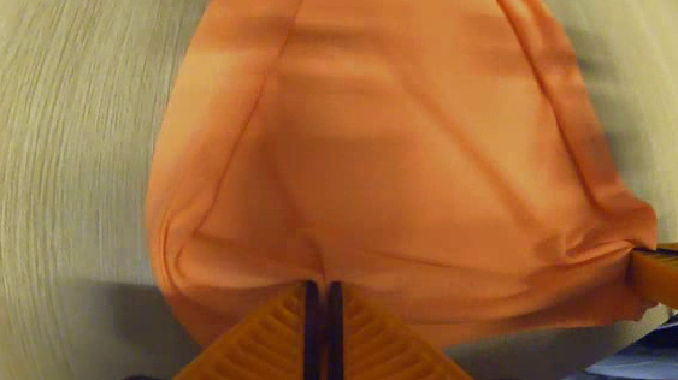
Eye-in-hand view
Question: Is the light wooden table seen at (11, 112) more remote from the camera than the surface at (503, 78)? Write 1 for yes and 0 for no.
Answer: 0

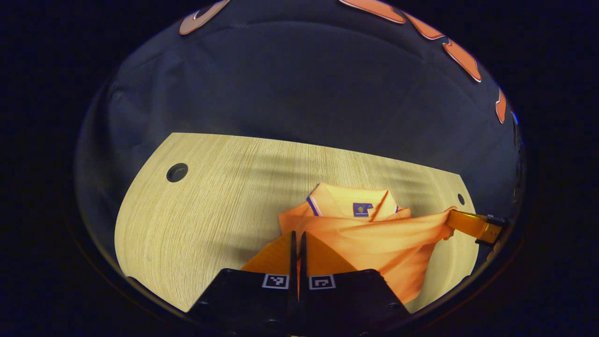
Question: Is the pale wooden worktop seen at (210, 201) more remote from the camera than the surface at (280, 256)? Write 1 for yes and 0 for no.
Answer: 1

